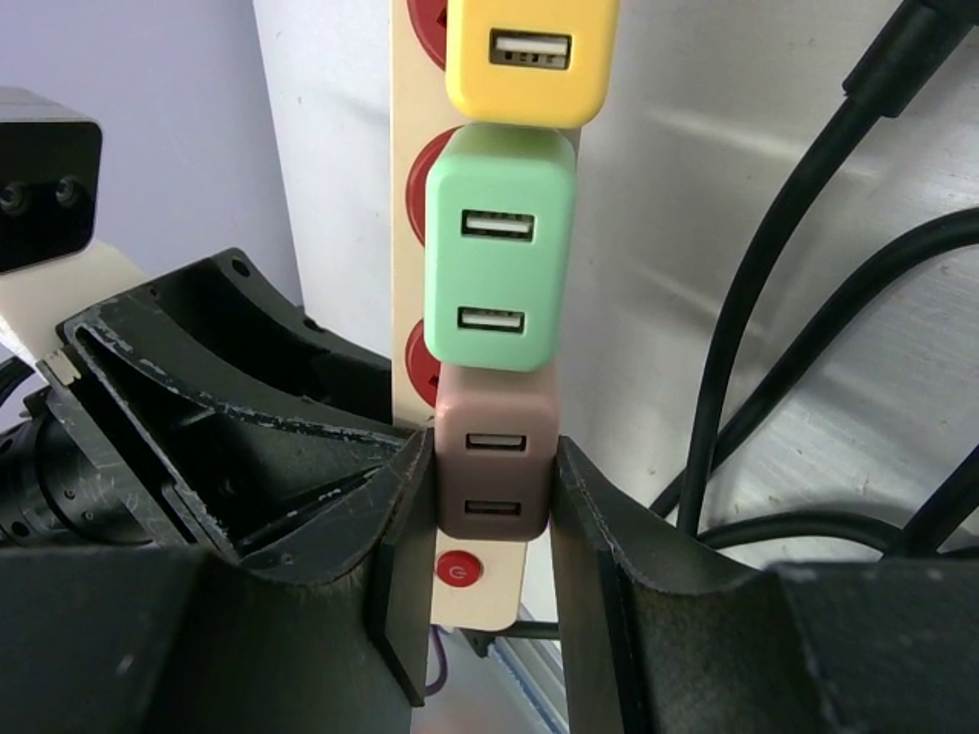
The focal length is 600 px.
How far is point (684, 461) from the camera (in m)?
0.205
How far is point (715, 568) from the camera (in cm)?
3.3
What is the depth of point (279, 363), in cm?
21.2
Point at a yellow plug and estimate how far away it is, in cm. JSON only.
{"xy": [528, 61], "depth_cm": 9.4}
